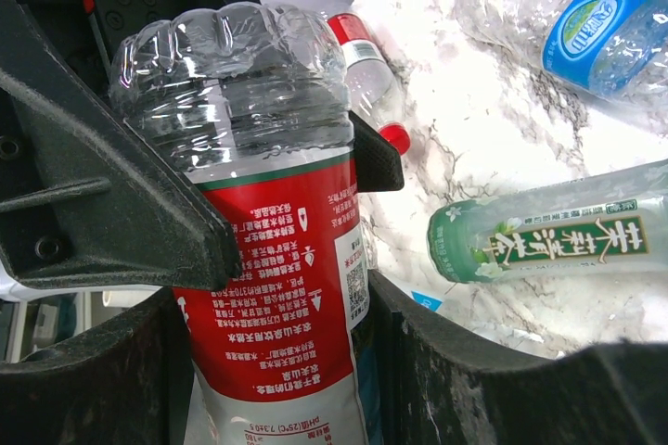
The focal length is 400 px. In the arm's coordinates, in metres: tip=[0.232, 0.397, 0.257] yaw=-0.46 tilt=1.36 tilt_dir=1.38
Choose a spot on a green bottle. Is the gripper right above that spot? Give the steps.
Green bottle: pixel (606, 222)
Spot straight below the gripper: (283, 274)
Error right in the image ≈ 0.065 m
Error up in the image ≈ 0.044 m
Image right, in the arm's axes = (cos(yaw), sin(yaw)) = (cos(-0.46), sin(-0.46)) = (0.896, -0.444)
Image up, in the arm's axes = (-sin(yaw), cos(yaw)) = (0.444, 0.896)
Move = error right × image right + error up × image up = 0.065 × (0.896, -0.444) + 0.044 × (0.444, 0.896) = (0.078, 0.011) m
New position = tip + move = (0.232, 0.397) + (0.078, 0.011) = (0.310, 0.408) m
Length of the move = √(0.078² + 0.011²) = 0.079 m
Lined up (within 0.02 m)? 0.079 ≥ 0.02, so no
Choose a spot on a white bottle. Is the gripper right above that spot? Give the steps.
White bottle: pixel (373, 87)
Spot straight below the gripper: (283, 274)
Error right in the image ≈ -0.098 m (as if seen from straight overhead; perspective puts the point's pixel right of the landing spot)
Error up in the image ≈ 0.244 m
Image right, in the arm's axes = (cos(yaw), sin(yaw)) = (cos(-0.46), sin(-0.46)) = (0.896, -0.444)
Image up, in the arm's axes = (-sin(yaw), cos(yaw)) = (0.444, 0.896)
Move = error right × image right + error up × image up = -0.098 × (0.896, -0.444) + 0.244 × (0.444, 0.896) = (0.021, 0.262) m
New position = tip + move = (0.232, 0.397) + (0.021, 0.262) = (0.253, 0.659) m
Length of the move = √(0.021² + 0.262²) = 0.263 m
Lined up (within 0.02 m)? 0.263 ≥ 0.02, so no
